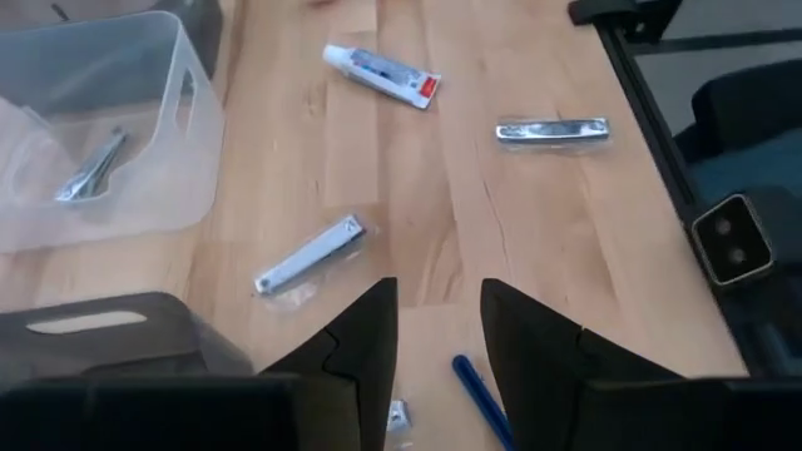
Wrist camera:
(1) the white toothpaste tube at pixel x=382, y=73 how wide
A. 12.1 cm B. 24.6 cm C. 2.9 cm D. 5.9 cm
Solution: C
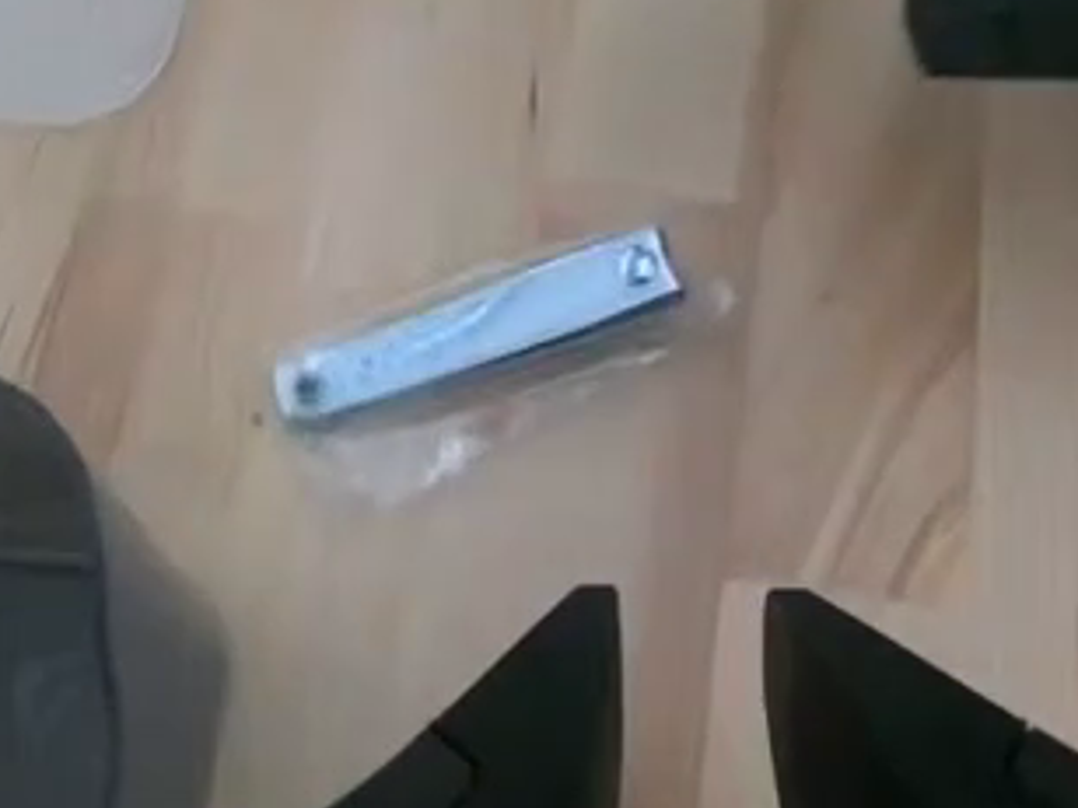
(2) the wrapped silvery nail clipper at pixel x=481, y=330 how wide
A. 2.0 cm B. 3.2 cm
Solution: B
